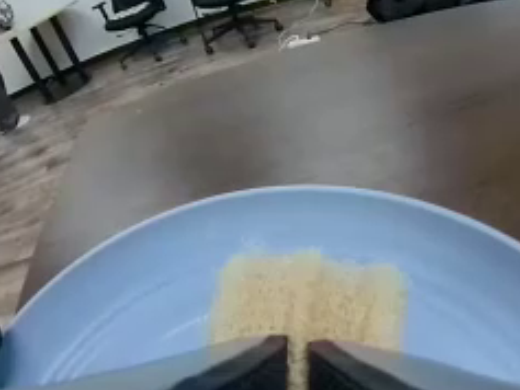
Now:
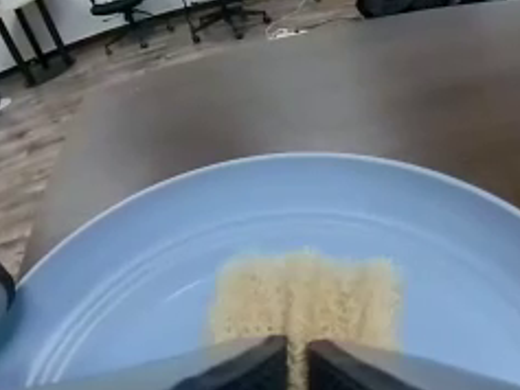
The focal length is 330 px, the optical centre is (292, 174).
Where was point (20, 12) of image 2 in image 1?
[35, 30]
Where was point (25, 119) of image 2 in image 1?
[44, 136]
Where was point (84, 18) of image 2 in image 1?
[98, 34]
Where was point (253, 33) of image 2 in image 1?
[265, 42]
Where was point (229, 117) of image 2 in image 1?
[233, 137]
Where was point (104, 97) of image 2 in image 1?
[109, 120]
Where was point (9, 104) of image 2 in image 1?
[28, 121]
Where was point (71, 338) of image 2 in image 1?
[72, 376]
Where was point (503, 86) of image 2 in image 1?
[519, 91]
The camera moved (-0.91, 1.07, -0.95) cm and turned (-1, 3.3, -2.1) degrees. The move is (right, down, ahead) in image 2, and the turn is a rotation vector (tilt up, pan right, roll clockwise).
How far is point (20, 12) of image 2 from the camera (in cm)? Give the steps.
In image 1: (35, 30)
Lens distortion: too large to triangulate
Depth by eye ≈ 256.9 cm
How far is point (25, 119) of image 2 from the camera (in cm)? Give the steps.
In image 1: (44, 136)
Lens distortion: too large to triangulate
Depth by eye ≈ 223.2 cm
